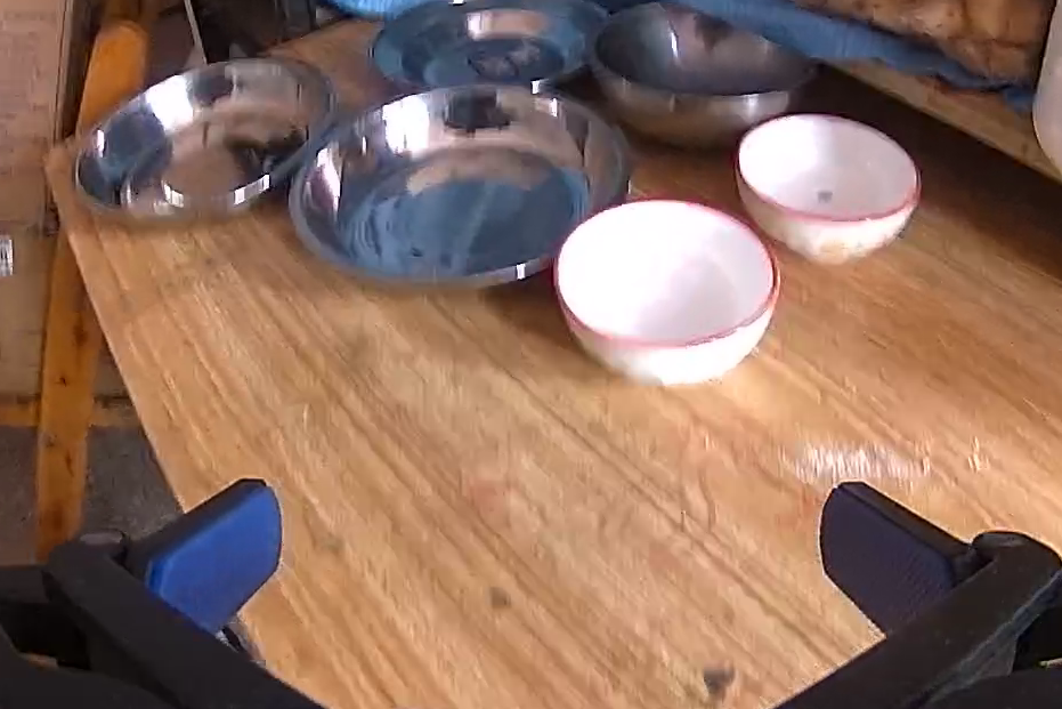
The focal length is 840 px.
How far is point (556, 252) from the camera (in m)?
0.353
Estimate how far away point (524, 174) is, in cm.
42.9
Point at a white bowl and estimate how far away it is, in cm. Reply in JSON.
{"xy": [669, 291], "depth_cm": 34.9}
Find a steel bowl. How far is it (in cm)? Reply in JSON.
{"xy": [472, 184], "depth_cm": 43.0}
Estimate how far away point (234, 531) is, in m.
0.105
